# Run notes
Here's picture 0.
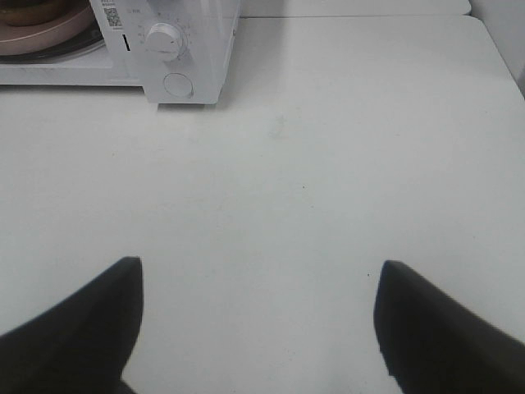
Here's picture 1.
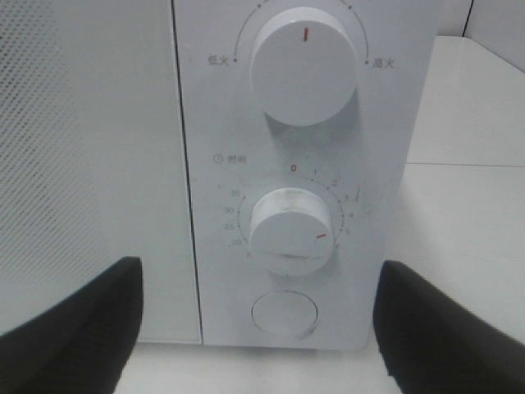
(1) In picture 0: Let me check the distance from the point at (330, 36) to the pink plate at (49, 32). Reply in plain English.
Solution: Best guess: 15 inches.
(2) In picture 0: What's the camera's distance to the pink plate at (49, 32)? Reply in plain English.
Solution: 21 inches.
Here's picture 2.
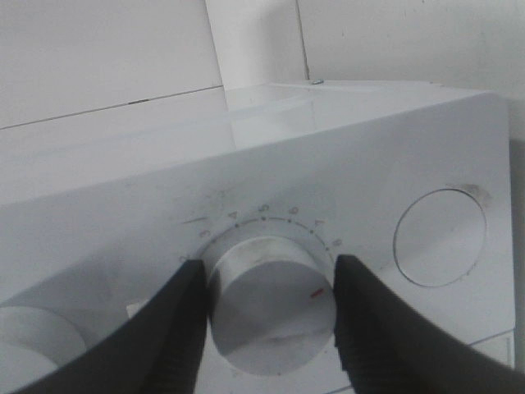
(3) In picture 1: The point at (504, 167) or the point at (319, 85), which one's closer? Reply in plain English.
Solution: The point at (319, 85) is closest.
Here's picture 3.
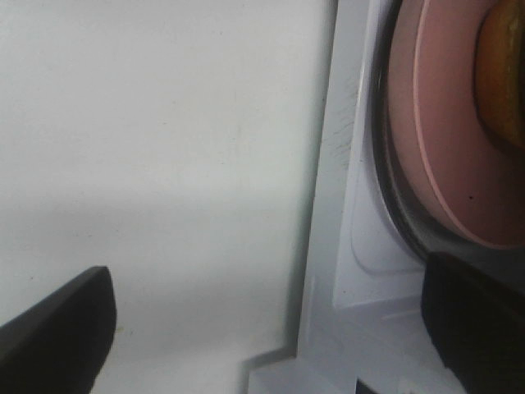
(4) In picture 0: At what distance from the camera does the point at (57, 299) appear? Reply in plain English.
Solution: It's 15 inches away.
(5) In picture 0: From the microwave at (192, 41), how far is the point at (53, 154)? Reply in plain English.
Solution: That's roughly 9 inches.
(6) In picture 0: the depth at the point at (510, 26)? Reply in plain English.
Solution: Depth: 22 inches.
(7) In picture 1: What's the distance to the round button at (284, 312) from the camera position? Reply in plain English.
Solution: Approximately 9 inches.
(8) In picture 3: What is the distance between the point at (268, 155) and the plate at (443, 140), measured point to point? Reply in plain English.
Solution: About 4 inches apart.
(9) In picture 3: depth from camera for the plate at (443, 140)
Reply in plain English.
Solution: Looks like 10 inches.
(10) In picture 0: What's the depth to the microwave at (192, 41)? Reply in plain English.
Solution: Roughly 18 inches.
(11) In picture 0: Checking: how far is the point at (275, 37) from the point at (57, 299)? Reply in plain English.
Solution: Roughly 18 inches in a straight line.
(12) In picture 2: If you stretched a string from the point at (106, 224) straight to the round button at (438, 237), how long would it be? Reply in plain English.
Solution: Around 4 inches.
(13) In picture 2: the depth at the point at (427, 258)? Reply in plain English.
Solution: Its depth is about 5 inches.
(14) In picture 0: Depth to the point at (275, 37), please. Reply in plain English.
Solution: It's 25 inches away.
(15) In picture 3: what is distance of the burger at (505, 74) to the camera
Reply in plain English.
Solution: Estimated at 10 inches.
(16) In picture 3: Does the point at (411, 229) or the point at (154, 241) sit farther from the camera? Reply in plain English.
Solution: I'd go with the point at (411, 229).
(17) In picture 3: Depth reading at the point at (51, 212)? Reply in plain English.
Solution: Somewhere near 8 inches.
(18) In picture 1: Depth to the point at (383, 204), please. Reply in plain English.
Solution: 7 inches, roughly.
